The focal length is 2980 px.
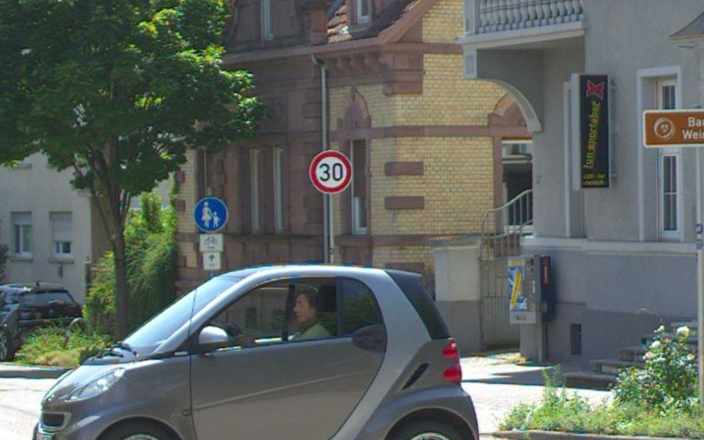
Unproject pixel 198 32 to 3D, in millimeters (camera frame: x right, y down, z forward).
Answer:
(-2756, -3358, 54059)

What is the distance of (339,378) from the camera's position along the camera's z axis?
18654 mm

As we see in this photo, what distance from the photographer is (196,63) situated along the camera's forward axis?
53703 millimetres

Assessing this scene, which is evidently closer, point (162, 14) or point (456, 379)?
point (456, 379)

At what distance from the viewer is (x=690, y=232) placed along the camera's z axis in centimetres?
4055

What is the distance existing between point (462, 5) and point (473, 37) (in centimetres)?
59

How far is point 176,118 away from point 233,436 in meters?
36.4

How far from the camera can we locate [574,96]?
150ft

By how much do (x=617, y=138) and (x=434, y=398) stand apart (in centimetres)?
2242

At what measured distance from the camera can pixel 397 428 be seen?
18.7m

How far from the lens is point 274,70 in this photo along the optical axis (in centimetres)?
5488

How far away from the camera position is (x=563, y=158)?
45.9 meters

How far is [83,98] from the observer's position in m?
53.2

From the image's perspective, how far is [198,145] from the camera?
184 feet

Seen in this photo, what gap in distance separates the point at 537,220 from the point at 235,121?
31.7 feet

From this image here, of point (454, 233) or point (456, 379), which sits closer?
point (456, 379)

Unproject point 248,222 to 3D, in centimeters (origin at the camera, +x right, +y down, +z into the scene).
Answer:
(-180, 4, 5183)

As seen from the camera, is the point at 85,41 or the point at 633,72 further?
the point at 85,41

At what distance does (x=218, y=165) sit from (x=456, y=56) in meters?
10.6

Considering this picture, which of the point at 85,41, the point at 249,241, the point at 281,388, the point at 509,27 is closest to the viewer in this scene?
the point at 281,388

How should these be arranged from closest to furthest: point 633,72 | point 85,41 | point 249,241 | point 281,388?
point 281,388 < point 633,72 < point 249,241 < point 85,41

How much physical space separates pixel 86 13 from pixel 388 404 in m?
35.8

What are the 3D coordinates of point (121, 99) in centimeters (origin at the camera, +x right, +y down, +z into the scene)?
(-413, -214, 5384)
